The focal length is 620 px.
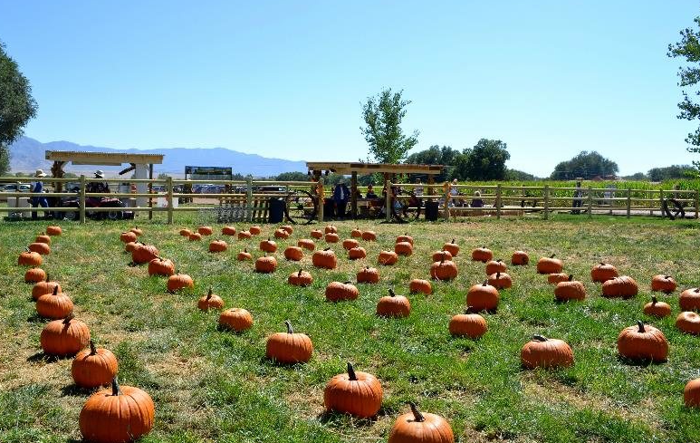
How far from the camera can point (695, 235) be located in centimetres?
1899

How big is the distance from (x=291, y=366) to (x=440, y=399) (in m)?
1.47

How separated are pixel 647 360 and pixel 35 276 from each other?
8.12m

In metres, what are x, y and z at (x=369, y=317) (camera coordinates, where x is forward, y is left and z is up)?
(7.33, -0.22, -1.13)

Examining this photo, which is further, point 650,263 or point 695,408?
point 650,263

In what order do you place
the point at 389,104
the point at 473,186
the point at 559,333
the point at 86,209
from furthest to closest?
the point at 389,104 > the point at 473,186 > the point at 86,209 > the point at 559,333

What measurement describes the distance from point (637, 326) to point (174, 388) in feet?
14.5

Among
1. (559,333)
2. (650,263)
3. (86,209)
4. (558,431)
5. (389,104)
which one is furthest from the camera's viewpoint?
(389,104)

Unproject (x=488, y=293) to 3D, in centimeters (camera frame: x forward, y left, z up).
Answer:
(781, -173, -90)

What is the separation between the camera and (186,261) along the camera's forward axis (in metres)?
11.6

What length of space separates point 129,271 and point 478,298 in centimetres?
586

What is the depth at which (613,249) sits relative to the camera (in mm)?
14661

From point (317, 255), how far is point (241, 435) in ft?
23.6

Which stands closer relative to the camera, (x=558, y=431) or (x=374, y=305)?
(x=558, y=431)

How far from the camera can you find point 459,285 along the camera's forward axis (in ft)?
31.8

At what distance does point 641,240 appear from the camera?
1678 centimetres

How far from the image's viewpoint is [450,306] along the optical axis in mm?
8142

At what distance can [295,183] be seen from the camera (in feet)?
72.2

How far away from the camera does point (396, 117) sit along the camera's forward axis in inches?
1808

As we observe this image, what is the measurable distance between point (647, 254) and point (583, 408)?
10368 mm

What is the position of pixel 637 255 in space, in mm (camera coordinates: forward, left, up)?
(13591, -6274, -750)

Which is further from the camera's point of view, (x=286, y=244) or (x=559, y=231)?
(x=559, y=231)

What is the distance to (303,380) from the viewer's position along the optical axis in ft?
17.3
